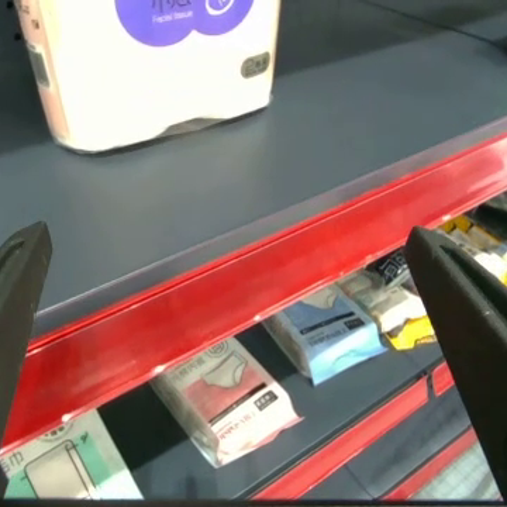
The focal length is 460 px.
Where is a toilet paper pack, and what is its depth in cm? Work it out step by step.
Pixel: (227, 402)
Opposite edges: (184, 428), (267, 372)
Apparent size = √((267 - 184)² + (428 - 372)²) = 100 px
True size ≈ 13.2 cm
Depth = focal length · true size / apparent size = 460 · 13.2 / 100 = 60.7 cm
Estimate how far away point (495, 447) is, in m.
0.09
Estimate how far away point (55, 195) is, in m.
0.27
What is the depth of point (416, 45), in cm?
42.0
